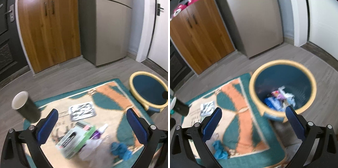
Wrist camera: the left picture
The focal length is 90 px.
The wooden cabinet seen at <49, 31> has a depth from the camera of 602 mm.
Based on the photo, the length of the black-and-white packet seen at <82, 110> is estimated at 103 mm.
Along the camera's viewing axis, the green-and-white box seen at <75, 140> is 208 mm out.
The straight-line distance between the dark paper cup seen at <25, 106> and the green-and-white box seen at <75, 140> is 195 mm.
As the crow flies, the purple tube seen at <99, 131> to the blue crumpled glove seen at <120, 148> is 86 mm.
